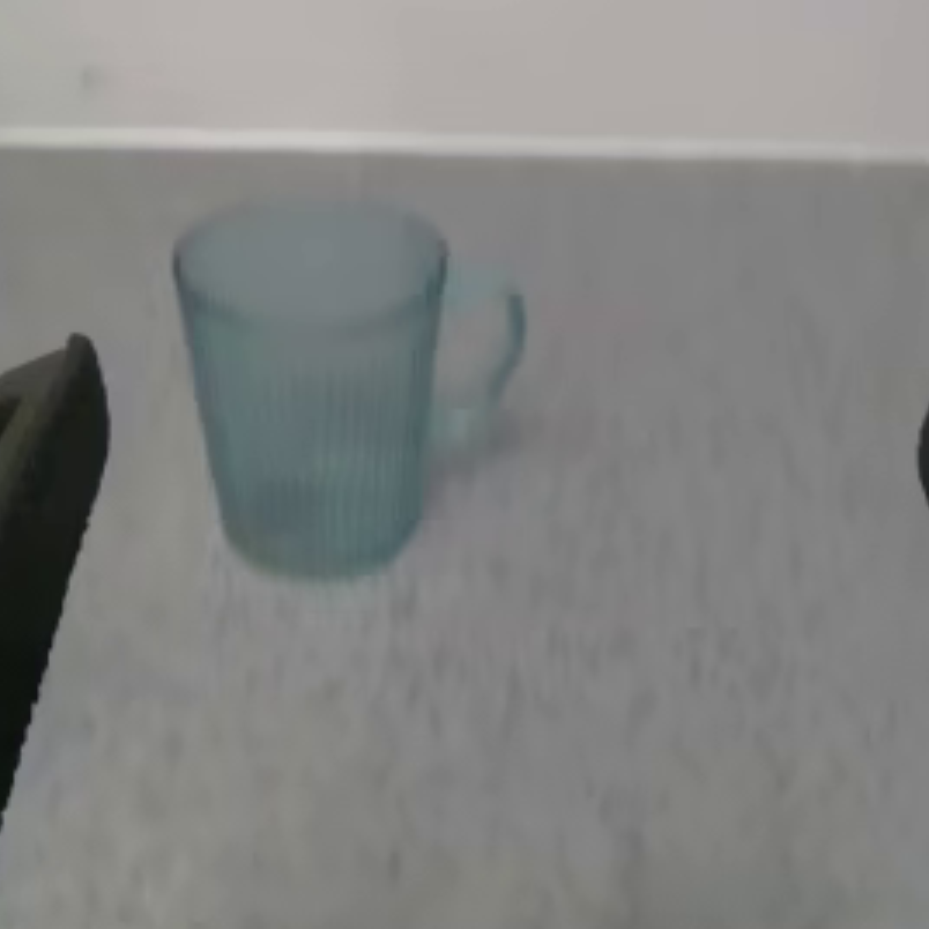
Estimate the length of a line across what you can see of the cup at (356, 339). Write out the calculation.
Real size ≈ 12.1 cm
Endpoints: (334, 206), (394, 554)
Size in pixels = √((394 − 334)² + (554 − 206)²) = 353 px
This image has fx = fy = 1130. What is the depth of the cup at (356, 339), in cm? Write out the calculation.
Depth = focal length × real size / size in pixels = 1130 × 12.1 / 353 = 38.7 cm
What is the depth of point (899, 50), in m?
0.64
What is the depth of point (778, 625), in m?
0.38
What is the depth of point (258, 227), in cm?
37.9
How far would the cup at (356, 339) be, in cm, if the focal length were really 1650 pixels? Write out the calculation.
Depth = focal length × real size / size in pixels = 1650 × 12.1 / 353 = 56.6 cm
